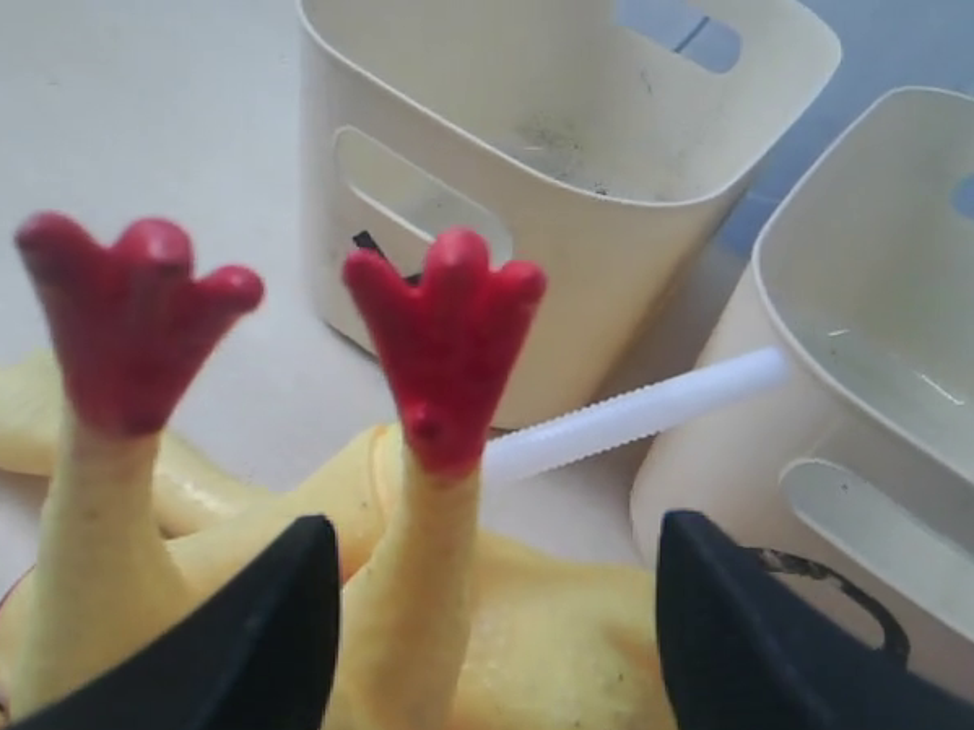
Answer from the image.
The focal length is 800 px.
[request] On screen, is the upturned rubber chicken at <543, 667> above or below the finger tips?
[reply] The upturned rubber chicken at <543, 667> appears below the finger tips in the image.
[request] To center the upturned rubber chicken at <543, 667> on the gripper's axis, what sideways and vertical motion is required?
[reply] The gripper should go 1.3 cm right and 7.7 cm down.
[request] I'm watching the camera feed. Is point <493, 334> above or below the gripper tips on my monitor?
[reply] Point <493, 334> appears above the gripper tips in the picture.
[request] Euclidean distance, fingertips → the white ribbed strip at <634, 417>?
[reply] 9.7 cm from the fingertips.
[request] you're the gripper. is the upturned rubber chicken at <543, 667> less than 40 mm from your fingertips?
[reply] No
